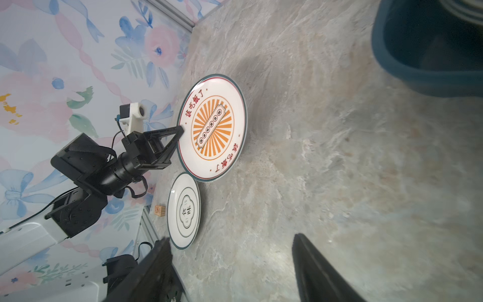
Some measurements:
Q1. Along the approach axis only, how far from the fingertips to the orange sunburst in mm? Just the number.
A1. 230

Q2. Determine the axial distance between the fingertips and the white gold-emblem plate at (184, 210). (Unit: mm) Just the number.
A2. 283

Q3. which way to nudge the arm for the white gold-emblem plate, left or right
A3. left

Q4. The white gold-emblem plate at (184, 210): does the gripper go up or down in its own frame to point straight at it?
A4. down

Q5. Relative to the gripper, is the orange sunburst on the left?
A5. Yes.

